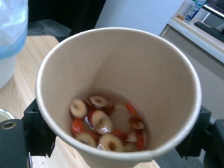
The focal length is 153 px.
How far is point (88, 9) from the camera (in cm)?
148.9
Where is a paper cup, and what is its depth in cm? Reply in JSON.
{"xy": [144, 66], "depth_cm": 10.5}
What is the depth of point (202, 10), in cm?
157.5
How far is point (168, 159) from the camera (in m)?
1.149
